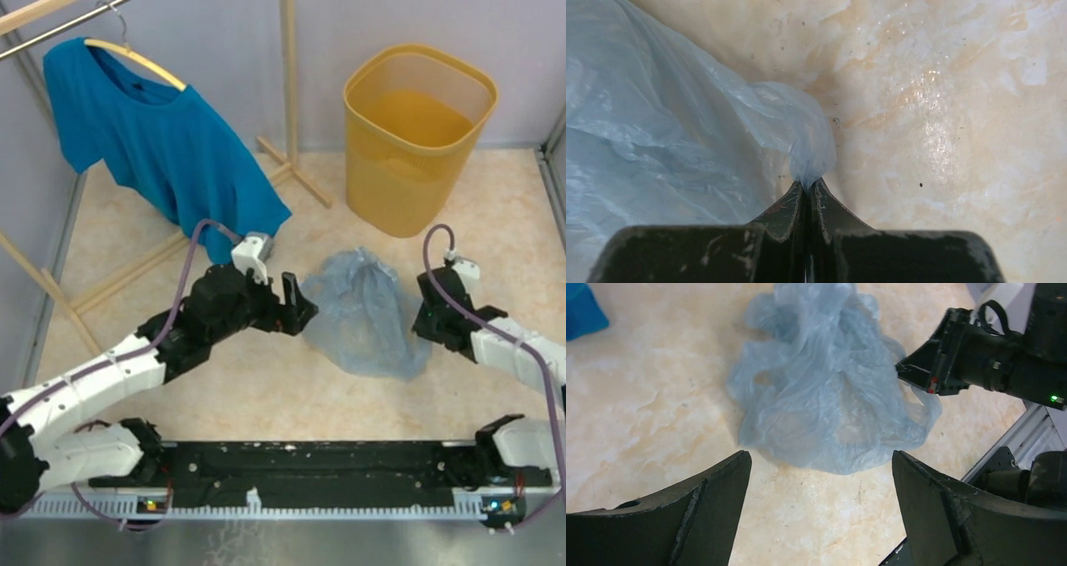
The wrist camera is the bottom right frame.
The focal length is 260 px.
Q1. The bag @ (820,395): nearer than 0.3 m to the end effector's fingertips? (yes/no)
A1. Yes.

